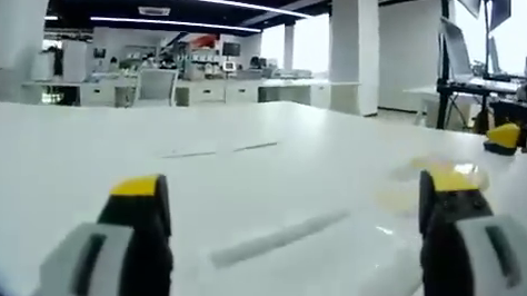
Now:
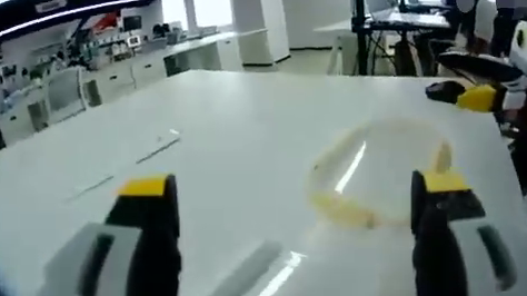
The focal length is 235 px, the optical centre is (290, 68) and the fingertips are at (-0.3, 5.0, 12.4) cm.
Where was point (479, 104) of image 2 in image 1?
[507, 139]
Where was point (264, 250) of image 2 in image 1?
[327, 218]
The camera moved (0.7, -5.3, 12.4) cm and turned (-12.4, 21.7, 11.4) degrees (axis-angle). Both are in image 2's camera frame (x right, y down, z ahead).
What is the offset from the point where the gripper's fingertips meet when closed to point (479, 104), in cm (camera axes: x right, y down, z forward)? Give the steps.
Match in image 1: (507, 139)
Lens distortion: too large to triangulate
Depth by eye ≈ 18.4 cm
Right of the camera ≈ 19.9 cm
Down from the camera ≈ 3.7 cm
Offset = (right, down, depth) - fingertips = (19.9, 3.7, 18.4) - (-0.3, 5.0, 12.4) = (20.2, -1.3, 6.0) cm
Between the fingers? no
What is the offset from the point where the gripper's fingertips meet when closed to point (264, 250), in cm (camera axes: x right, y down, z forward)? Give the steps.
Match in image 1: (327, 218)
Lens distortion: too large to triangulate
Depth by eye ≈ 17.6 cm
Right of the camera ≈ -2.6 cm
Down from the camera ≈ 17.7 cm
Offset = (right, down, depth) - fingertips = (-2.6, 17.7, 17.6) - (-0.3, 5.0, 12.4) = (-2.3, 12.7, 5.2) cm
Between the fingers? no
